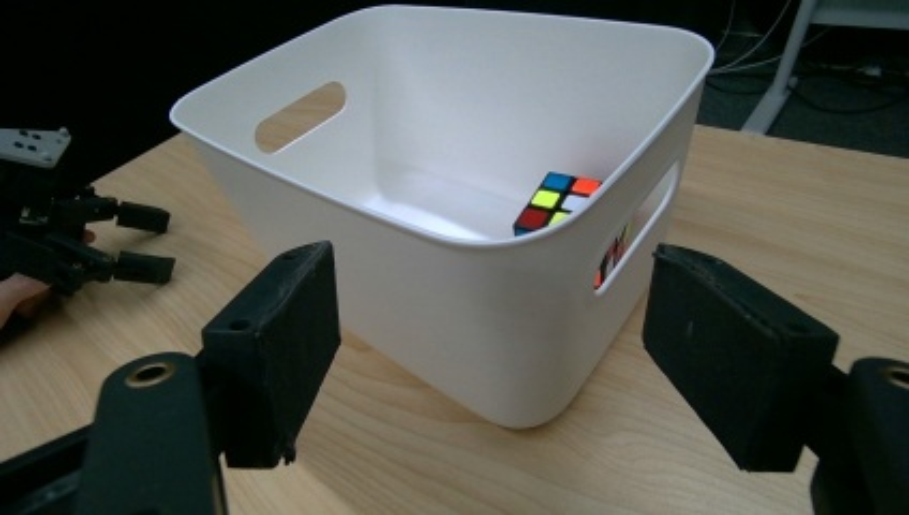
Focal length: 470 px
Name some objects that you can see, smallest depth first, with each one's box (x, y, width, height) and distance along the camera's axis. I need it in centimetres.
rubik's cube: [512, 172, 118, 116], 28.8 cm
white plastic bin: [172, 6, 542, 421], 40.1 cm

